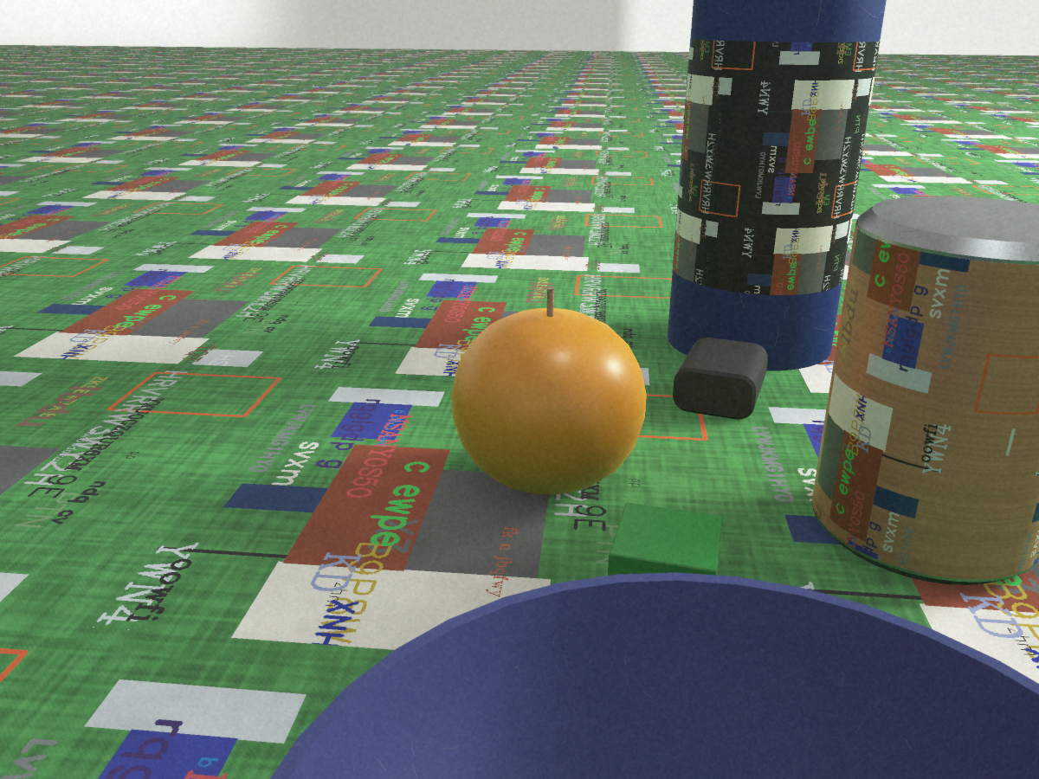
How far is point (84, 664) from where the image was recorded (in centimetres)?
24.1

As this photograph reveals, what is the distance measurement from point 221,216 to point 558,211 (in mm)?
300

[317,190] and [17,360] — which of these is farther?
[317,190]

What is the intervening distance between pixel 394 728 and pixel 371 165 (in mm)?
939

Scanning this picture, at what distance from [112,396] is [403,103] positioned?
1.468 metres

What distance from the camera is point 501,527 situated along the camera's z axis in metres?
0.306

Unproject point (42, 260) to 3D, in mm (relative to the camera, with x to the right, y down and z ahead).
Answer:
(-345, -94, 632)

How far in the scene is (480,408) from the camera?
29.9cm

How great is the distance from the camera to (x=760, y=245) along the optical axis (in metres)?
0.419

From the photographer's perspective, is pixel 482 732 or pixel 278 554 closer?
pixel 482 732

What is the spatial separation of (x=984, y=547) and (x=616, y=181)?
73.5cm

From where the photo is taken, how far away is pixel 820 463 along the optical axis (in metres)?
0.303

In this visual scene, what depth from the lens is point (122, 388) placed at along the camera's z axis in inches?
16.45

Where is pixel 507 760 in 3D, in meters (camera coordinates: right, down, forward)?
(-0.002, 0.077, 0.182)

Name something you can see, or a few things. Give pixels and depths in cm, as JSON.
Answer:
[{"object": "plug", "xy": [720, 378], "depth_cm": 38.4}]

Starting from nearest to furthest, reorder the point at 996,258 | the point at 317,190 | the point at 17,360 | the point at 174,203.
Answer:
the point at 996,258 → the point at 17,360 → the point at 174,203 → the point at 317,190

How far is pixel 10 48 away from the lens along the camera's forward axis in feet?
14.088

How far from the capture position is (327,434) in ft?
1.223
